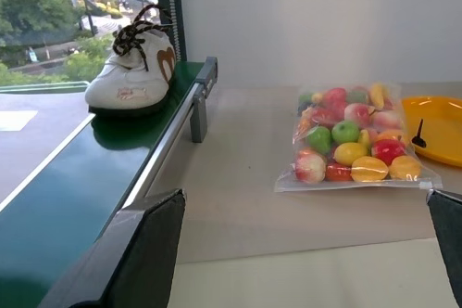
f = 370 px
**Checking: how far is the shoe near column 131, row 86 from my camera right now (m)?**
0.374

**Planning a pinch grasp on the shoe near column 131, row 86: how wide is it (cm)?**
7.0

